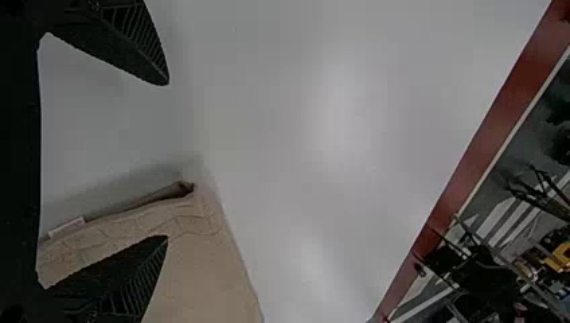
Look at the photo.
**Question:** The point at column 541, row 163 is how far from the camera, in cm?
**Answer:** 363.0

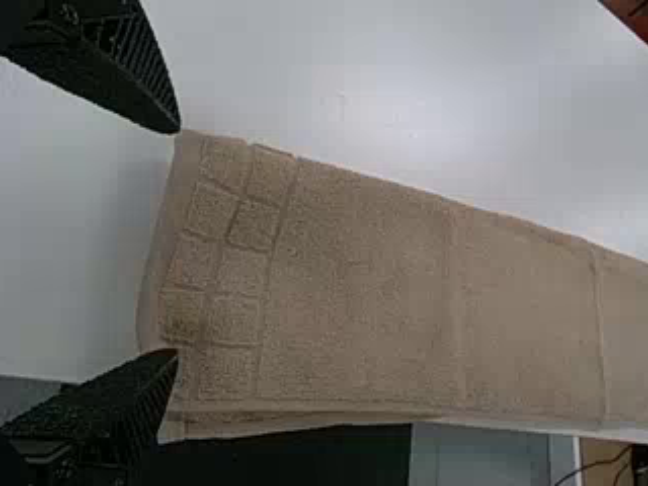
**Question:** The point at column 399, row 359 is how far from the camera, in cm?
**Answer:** 29.6

